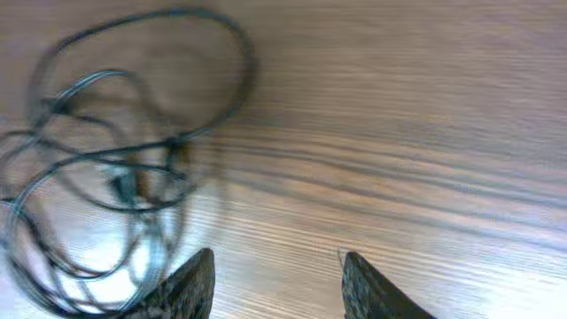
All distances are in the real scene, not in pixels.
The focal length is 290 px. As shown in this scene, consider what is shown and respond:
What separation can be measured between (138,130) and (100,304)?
132 mm

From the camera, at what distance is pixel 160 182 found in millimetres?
189

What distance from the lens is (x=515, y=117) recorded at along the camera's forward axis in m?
0.131

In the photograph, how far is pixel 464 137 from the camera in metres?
0.138

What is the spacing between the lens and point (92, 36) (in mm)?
202

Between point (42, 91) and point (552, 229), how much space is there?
0.329 m

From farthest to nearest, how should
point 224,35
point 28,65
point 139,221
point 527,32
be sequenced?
point 28,65 → point 139,221 → point 224,35 → point 527,32

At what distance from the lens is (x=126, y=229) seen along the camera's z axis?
0.653 ft

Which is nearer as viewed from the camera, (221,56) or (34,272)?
(221,56)

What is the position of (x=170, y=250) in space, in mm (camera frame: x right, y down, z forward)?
(-73, 61, 189)

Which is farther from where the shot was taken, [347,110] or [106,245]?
[106,245]

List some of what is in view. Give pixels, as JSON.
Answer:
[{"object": "cables", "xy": [116, 177]}]

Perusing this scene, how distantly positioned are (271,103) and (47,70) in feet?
0.597

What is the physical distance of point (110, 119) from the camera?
200 millimetres

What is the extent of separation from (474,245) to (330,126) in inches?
3.58

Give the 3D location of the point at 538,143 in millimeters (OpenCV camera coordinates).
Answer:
(117, -7, 129)

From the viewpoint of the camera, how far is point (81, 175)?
209 mm

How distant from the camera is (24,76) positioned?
0.223 metres
